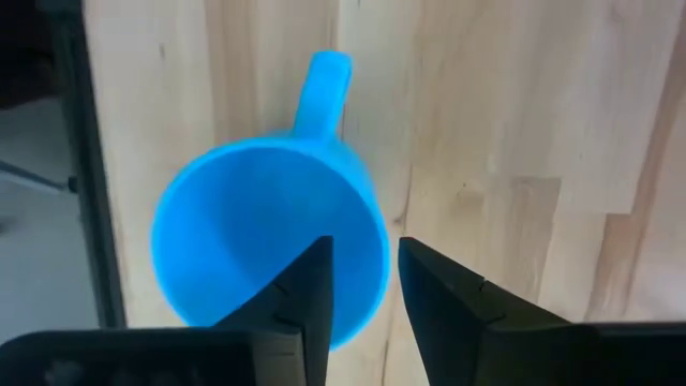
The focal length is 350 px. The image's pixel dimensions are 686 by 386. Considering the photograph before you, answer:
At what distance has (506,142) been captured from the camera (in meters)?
0.20

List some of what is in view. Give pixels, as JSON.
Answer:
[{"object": "bright blue mug", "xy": [269, 241]}]

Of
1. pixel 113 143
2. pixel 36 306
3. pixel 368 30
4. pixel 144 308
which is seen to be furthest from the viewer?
pixel 36 306

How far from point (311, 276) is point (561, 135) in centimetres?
18.5

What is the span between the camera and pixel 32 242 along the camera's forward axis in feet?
3.95

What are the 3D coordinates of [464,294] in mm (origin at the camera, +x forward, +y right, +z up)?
(71, 25, -21)

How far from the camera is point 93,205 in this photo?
0.22 m

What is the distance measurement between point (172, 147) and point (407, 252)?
0.17 meters

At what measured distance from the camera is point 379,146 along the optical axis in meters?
0.20

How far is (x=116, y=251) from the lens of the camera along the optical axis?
0.743ft

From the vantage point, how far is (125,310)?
238 millimetres

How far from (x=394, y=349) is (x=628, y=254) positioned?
0.16 meters

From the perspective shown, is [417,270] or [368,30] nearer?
[417,270]

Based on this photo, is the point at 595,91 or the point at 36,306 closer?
the point at 595,91

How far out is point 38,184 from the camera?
1.00 meters

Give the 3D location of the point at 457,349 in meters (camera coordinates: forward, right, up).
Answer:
(0.071, 0.024, -0.032)

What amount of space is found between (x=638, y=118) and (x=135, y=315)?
0.34 meters

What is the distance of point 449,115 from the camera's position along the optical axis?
0.20 meters
